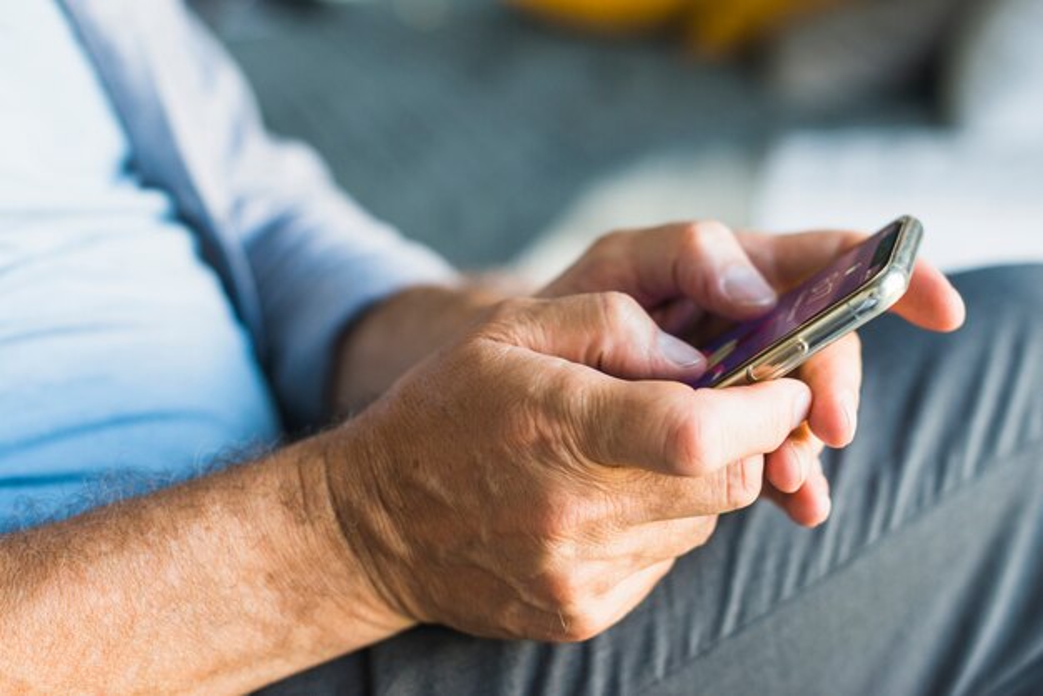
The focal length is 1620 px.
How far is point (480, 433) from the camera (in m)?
0.537
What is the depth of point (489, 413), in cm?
53.3
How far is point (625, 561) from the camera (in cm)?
55.6
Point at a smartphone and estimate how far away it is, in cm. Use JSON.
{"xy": [817, 310], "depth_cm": 51.7}
